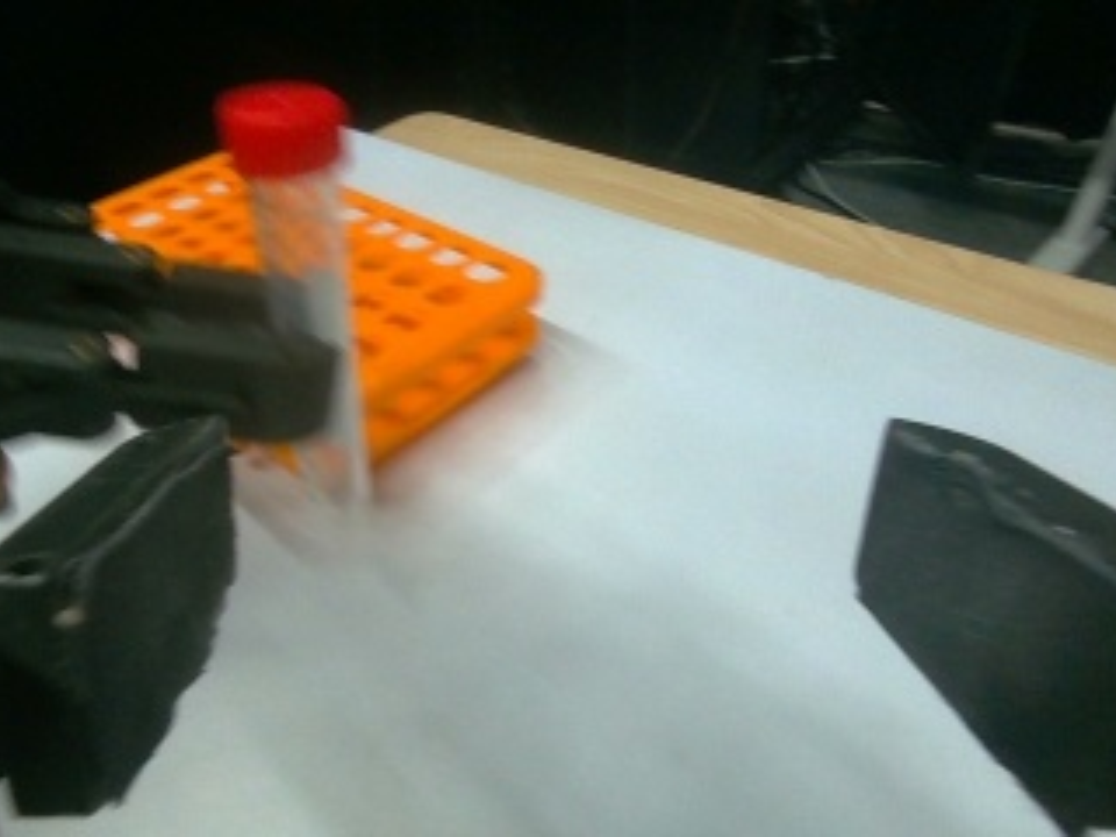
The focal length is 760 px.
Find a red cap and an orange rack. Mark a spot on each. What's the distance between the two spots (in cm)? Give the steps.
Red cap: pixel (277, 116), depth ≈ 12.3 cm
Orange rack: pixel (448, 291), depth ≈ 30.8 cm
Difference in the image plane ≈ 2.3 cm
Depth difference = 30.8 - 12.3 = 18.5 cm
Total distance = √(difference in the image plane² + depth difference²) = √(2.3² + 18.5²) = 18.6 cm
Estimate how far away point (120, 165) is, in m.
1.097
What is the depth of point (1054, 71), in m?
1.632
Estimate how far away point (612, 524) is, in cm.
26.6
